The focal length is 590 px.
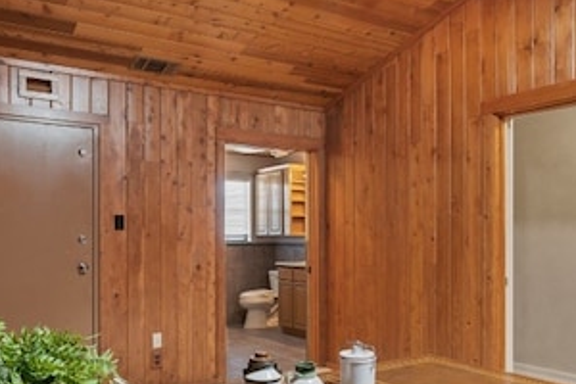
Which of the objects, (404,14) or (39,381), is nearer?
(39,381)

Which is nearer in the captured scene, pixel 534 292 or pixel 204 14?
pixel 204 14

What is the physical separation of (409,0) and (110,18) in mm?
2029

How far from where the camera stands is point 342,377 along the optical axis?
72.7 inches

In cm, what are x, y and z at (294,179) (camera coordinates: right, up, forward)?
(9, 15, 797)

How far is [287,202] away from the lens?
801 cm

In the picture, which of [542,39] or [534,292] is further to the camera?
[534,292]

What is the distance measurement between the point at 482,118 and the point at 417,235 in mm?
1006

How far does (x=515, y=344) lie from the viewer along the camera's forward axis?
17.0 feet

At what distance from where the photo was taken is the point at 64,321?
161 inches

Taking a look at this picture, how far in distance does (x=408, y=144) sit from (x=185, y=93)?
179 centimetres

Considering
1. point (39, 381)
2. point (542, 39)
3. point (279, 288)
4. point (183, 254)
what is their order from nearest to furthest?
point (39, 381), point (542, 39), point (183, 254), point (279, 288)

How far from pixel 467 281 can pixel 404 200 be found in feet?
2.85

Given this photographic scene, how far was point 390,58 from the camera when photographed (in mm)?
4904

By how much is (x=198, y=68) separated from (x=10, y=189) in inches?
62.2

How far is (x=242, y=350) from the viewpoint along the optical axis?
6.36 metres

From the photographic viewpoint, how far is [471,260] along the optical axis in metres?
4.15

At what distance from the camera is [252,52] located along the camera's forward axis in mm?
4502

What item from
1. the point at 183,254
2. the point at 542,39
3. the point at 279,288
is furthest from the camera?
the point at 279,288

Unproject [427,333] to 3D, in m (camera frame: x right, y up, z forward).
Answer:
(1.06, -1.08, 4.44)

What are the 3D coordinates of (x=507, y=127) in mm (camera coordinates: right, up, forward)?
(1521, 433, 4149)

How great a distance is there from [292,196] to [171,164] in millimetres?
3512

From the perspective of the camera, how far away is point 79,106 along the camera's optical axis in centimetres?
429
